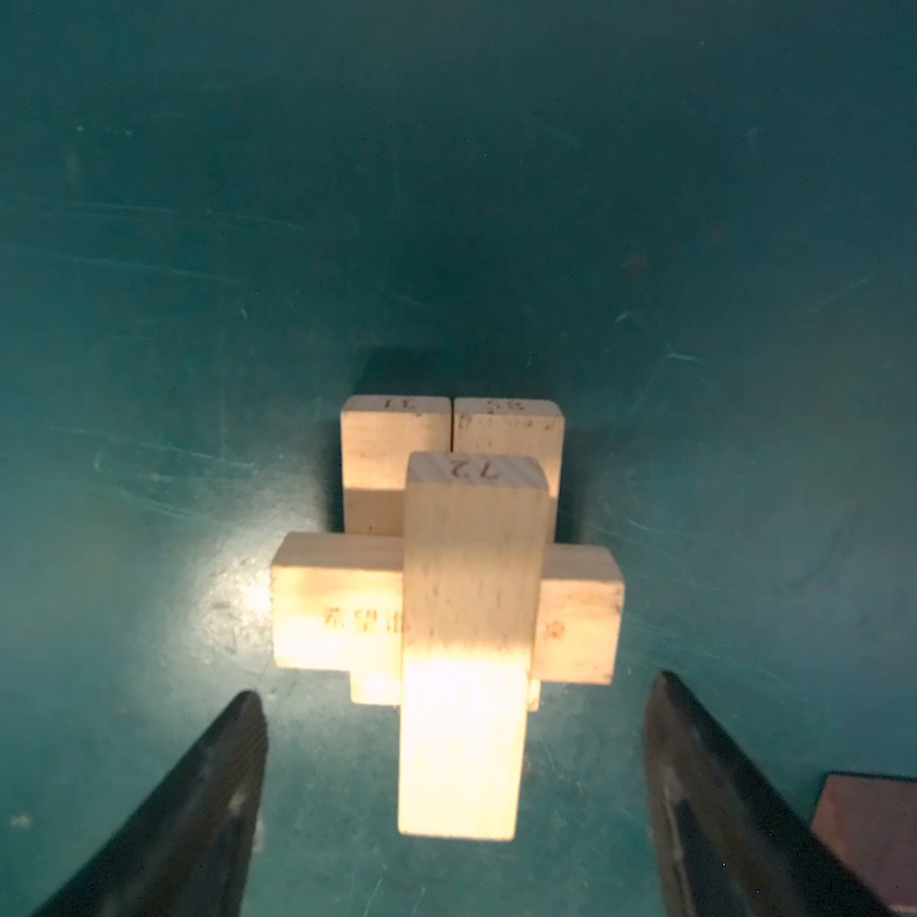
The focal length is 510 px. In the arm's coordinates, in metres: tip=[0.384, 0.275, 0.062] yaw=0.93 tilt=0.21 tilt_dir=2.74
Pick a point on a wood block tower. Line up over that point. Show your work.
Wood block tower: pixel (461, 635)
Going straight down, the gripper lands at: (424, 698)
Gap right in the picture ≈ 0.006 m
Gap up in the picture ≈ 0.013 m
Picture right, in the arm's axes = (cos(yaw), sin(yaw)) = (cos(0.93), sin(0.93)) = (0.598, 0.802)
Picture up, in the arm's axes = (-sin(yaw), cos(yaw)) = (-0.802, 0.598)
Move = gap right × picture right + gap up × picture up = 0.006 × (0.598, 0.802) + 0.013 × (-0.802, 0.598) = (-0.007, 0.013) m
New position = tip + move = (0.384, 0.275) + (-0.007, 0.013) = (0.377, 0.288) m
Length of the move = √((-0.007)² + 0.013²) = 0.015 m
Lined up already (within 0.02 m)? 0.015 < 0.02, so yes
